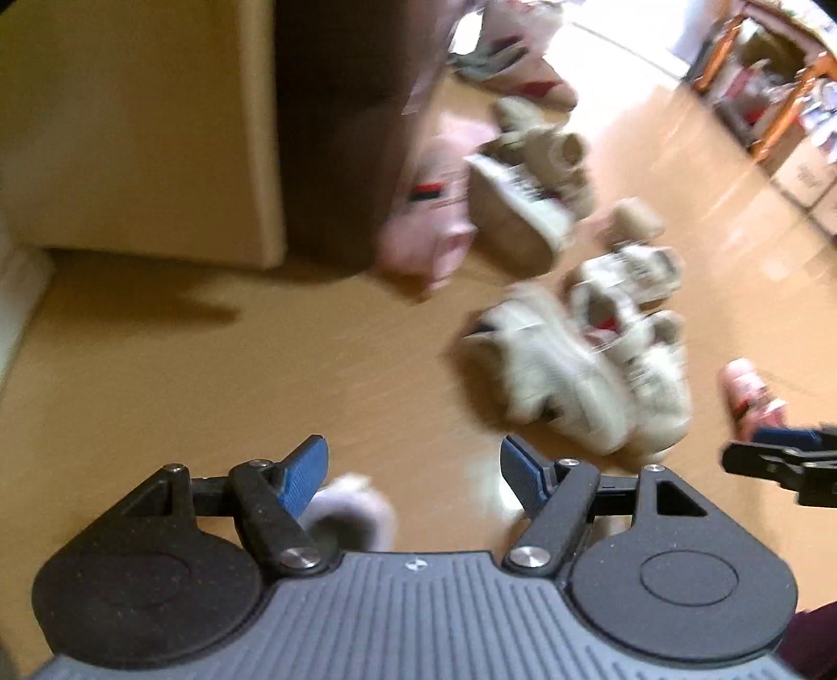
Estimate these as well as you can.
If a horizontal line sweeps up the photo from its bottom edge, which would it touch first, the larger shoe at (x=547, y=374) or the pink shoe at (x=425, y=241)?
the larger shoe
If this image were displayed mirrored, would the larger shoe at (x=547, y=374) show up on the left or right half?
left
